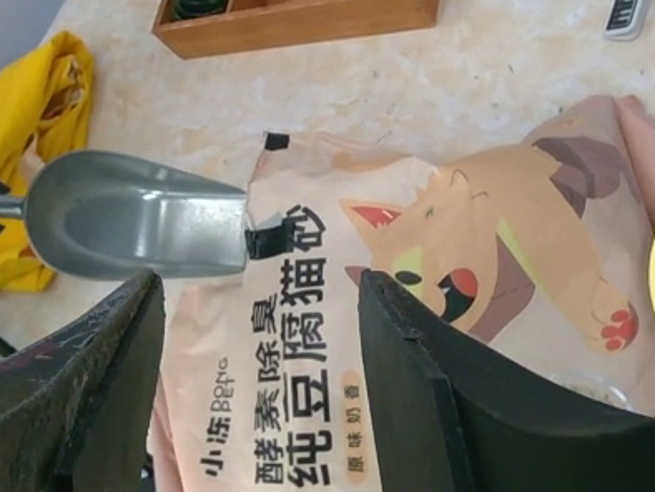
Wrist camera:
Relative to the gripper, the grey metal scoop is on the left.
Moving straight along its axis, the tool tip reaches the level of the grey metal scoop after 18.0 cm.
